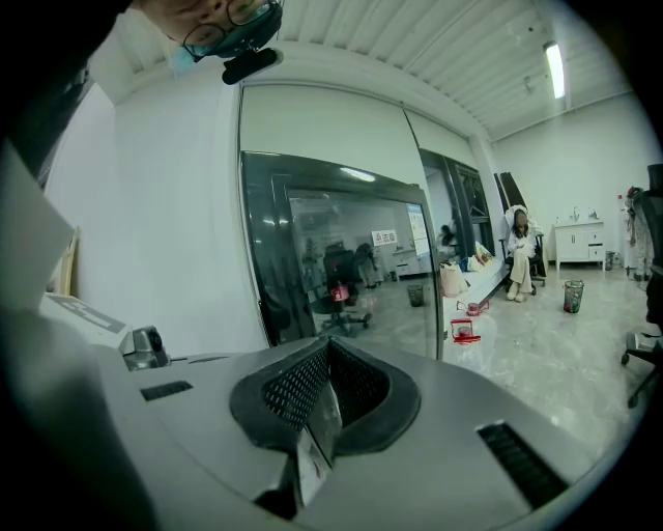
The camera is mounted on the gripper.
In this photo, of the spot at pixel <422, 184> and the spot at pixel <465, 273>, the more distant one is the spot at pixel <465, 273>.
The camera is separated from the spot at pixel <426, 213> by 0.33 metres.
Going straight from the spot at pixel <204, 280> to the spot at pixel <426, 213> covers 0.96 metres.
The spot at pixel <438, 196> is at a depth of 1.71 metres.
